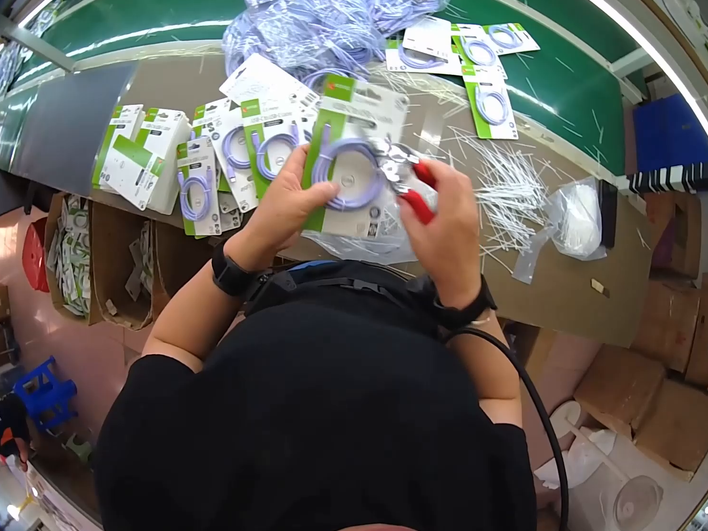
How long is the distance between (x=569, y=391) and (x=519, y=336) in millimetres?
715

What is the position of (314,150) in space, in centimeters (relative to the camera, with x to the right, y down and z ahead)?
(-4.2, -12.2, 29.1)

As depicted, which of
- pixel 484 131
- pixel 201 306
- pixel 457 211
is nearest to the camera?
pixel 457 211

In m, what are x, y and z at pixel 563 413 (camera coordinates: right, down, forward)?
(1.268, 0.907, 1.274)

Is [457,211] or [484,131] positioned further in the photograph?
[484,131]

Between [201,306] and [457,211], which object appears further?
[201,306]

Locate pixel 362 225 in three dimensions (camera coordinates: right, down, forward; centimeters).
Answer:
(1.0, -4.7, 33.9)

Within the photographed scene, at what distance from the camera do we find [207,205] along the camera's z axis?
1.521ft

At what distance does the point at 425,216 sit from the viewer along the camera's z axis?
0.870ft

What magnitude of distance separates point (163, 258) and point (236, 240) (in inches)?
28.27

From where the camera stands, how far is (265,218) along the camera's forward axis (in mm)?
276

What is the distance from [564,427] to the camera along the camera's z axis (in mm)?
1263

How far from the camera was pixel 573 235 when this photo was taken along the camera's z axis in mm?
521

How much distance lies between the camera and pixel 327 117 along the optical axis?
0.285 meters

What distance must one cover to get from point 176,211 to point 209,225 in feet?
0.394

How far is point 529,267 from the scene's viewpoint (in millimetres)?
536

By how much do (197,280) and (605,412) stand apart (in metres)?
2.032

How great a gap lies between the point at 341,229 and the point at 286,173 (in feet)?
0.303

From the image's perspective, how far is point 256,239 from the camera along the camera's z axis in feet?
0.915

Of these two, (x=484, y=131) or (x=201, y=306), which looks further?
(x=484, y=131)

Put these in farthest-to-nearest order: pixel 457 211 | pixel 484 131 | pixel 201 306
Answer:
pixel 484 131, pixel 201 306, pixel 457 211

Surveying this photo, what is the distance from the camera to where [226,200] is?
49.0 centimetres

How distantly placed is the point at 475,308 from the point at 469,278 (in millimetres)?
40
